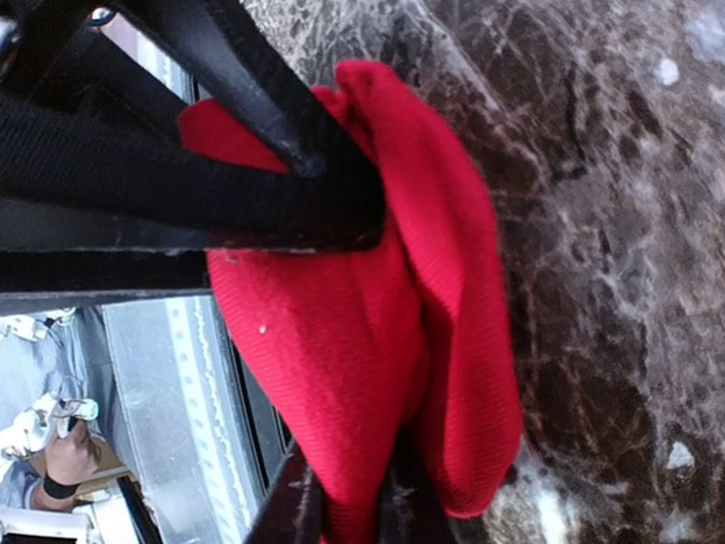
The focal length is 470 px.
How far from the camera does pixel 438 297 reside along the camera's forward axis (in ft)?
0.225

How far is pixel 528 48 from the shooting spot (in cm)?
5.9

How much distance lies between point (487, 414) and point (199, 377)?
6.33 inches

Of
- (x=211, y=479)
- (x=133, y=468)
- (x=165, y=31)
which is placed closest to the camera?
(x=165, y=31)

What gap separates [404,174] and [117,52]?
0.069 meters

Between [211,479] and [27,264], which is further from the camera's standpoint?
[211,479]

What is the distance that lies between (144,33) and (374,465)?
7.6cm

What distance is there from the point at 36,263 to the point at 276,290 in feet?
0.135

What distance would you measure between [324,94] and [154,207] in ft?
0.139

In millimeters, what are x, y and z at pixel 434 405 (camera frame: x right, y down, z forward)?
(12, 21, 72)

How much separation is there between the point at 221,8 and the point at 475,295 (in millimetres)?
55

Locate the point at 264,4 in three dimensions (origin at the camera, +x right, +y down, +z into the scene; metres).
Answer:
(-0.027, -0.076, 0.116)

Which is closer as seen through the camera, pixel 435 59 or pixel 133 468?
pixel 435 59

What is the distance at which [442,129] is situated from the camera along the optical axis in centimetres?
7.0

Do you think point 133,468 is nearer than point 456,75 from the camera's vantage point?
No

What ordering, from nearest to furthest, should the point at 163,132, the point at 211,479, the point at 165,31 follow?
the point at 165,31 < the point at 163,132 < the point at 211,479

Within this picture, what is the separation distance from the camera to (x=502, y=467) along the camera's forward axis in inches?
2.51

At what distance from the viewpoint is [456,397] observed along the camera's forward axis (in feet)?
0.207

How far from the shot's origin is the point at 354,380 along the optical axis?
66 millimetres

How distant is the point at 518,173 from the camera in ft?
0.210

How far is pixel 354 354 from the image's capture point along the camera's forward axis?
0.219 feet

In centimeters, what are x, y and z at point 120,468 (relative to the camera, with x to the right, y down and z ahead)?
(-48.6, 39.3, 79.2)

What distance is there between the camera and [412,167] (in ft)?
0.227
